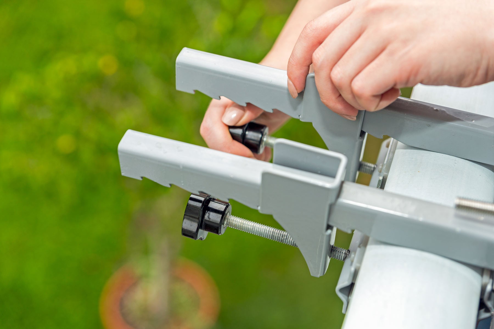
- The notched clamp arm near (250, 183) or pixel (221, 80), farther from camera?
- pixel (221, 80)
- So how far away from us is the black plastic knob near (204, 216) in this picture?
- 48.3 centimetres
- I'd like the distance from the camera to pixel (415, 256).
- 40.9 centimetres
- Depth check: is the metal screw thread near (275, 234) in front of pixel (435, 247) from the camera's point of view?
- no
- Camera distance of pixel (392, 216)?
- 40.8 centimetres
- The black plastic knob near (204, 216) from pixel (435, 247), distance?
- 15.8 centimetres
